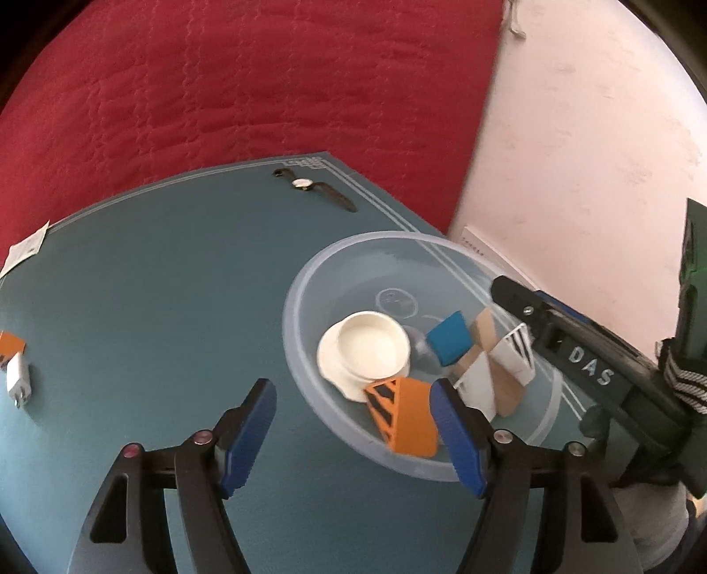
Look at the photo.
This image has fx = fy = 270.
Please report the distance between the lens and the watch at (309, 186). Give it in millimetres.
377 mm
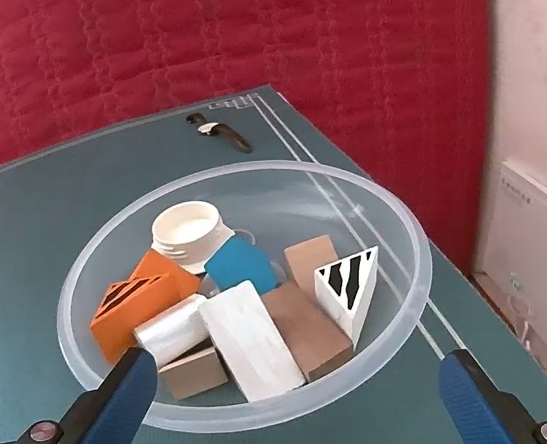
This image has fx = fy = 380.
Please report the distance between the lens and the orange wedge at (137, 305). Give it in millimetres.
201 mm
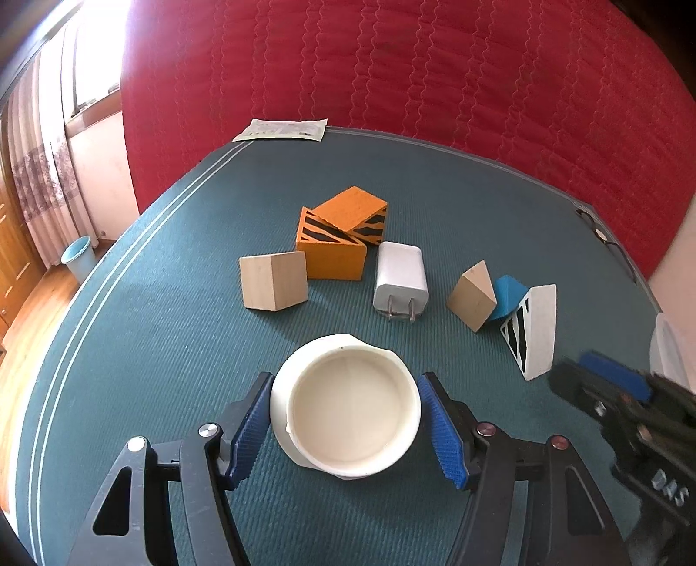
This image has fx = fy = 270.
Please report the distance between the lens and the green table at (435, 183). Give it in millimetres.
296 mm
